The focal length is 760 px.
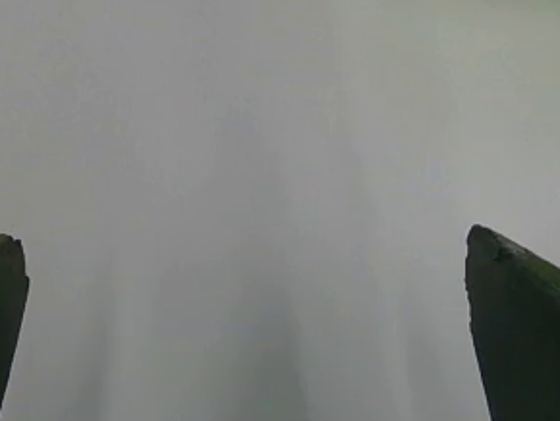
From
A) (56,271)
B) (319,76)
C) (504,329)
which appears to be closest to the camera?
(504,329)

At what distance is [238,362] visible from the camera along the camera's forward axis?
9.13 inches

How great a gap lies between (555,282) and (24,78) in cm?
23.7

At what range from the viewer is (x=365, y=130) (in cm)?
27.0

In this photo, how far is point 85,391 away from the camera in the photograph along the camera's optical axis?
0.755 ft

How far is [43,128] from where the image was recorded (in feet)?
0.92

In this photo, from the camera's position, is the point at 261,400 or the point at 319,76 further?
the point at 319,76

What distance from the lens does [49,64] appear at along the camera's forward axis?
29.5 centimetres

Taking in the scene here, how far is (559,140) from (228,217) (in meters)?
0.12

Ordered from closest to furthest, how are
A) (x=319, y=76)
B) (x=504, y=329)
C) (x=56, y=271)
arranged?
(x=504, y=329), (x=56, y=271), (x=319, y=76)

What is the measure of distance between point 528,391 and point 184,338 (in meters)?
0.14

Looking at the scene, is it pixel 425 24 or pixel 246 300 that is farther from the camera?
pixel 425 24

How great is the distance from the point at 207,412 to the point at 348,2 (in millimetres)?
169

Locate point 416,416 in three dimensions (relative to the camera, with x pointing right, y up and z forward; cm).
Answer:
(3.8, -5.8, 22.1)

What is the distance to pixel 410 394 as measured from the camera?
224 mm

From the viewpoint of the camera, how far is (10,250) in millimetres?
139

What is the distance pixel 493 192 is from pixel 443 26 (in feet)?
0.25

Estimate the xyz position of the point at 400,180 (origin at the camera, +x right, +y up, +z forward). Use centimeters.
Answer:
(4.1, 1.0, 25.9)

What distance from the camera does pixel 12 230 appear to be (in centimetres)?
25.9

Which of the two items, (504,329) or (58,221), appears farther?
(58,221)

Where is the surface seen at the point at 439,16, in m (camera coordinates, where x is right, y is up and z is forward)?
(0.062, 0.076, 0.294)

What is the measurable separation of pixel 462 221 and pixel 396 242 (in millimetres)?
23

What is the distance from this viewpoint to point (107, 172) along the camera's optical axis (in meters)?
0.27
